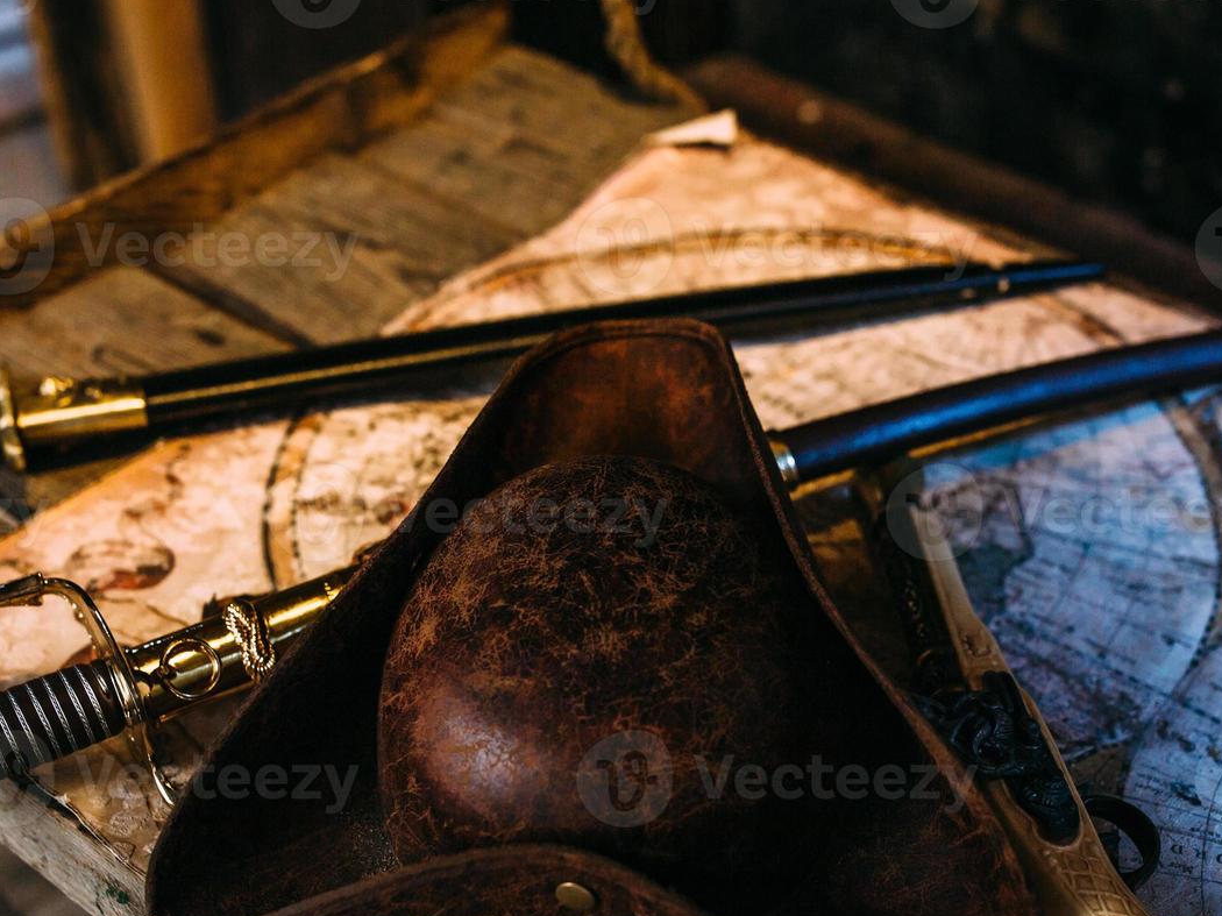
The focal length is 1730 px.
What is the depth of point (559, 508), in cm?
67.0
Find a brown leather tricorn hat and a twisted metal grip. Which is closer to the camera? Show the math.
Brown leather tricorn hat: pixel (606, 725), depth ~ 61.5 cm
Twisted metal grip: pixel (7, 732), depth ~ 69.1 cm
Depths: 61.5 < 69.1
Answer: brown leather tricorn hat
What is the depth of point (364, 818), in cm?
69.0
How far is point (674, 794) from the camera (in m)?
0.616
